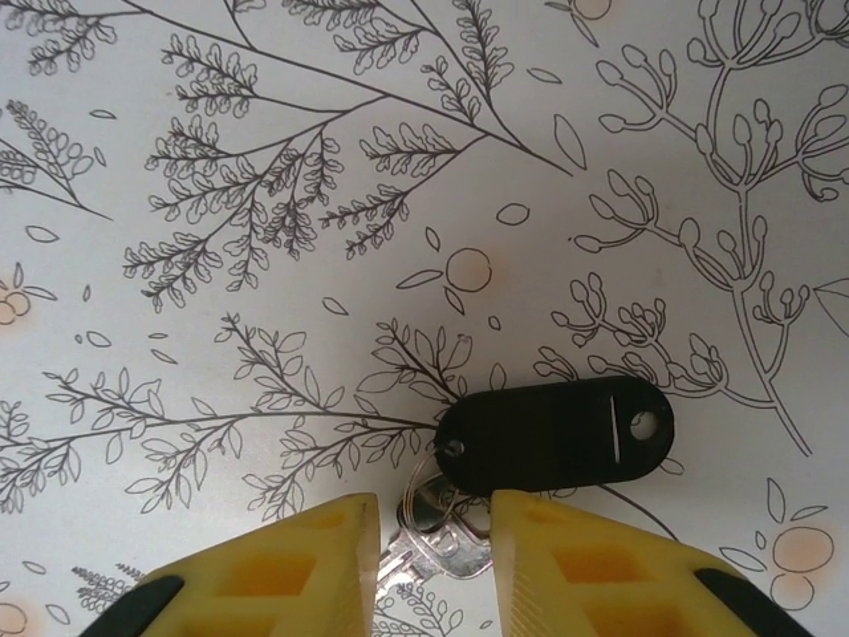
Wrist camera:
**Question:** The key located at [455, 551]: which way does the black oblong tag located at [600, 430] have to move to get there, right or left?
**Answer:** Left

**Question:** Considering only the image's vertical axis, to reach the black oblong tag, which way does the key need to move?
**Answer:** Up

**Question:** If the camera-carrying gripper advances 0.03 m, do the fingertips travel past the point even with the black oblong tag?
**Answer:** Yep

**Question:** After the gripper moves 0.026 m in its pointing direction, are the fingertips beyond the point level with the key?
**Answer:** Yep

